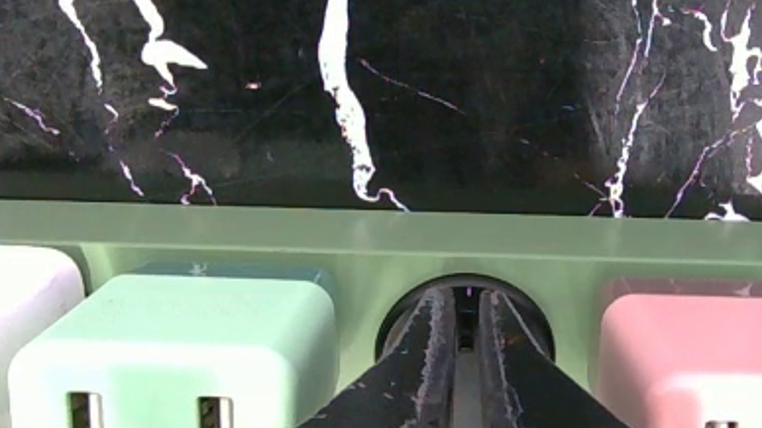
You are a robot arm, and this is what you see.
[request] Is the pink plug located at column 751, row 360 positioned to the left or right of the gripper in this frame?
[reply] Right.
